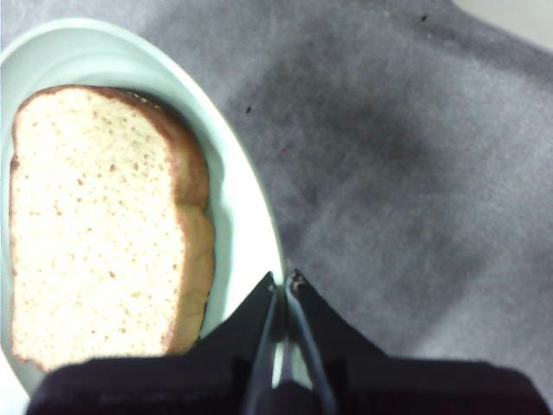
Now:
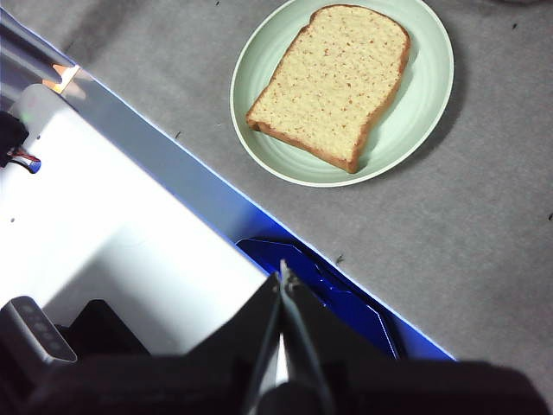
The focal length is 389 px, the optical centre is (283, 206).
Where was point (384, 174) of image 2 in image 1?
out of view
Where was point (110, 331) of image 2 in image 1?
out of view
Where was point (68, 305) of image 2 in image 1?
out of view
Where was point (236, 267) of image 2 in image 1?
out of view
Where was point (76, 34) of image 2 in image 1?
hidden
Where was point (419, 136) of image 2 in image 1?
out of view
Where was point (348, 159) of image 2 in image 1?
out of view
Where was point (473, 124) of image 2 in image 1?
out of view
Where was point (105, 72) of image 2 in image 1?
hidden
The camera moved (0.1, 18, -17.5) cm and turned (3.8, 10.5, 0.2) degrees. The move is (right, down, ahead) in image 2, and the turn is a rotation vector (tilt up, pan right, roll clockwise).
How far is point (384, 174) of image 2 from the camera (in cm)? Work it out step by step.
In image 1: out of view, so can't triangulate
Estimated depth ≈ 34.2 cm
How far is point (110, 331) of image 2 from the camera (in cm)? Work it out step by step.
In image 1: out of view, so can't triangulate
Estimated depth ≈ 37.5 cm
